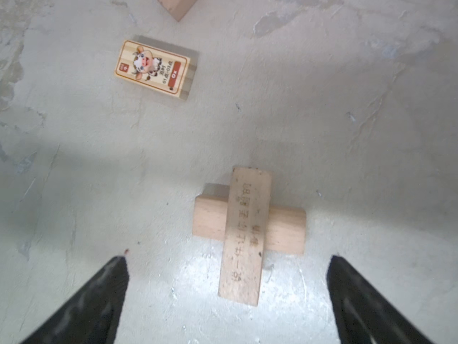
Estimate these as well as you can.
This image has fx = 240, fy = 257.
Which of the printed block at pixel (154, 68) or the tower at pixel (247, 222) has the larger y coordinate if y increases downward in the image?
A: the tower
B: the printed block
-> A
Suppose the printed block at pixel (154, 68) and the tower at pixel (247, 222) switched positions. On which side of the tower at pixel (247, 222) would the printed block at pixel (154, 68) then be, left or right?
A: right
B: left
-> A
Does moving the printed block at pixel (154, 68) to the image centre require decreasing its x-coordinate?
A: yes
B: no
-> B
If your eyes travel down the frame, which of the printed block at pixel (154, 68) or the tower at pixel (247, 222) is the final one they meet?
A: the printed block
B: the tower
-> B
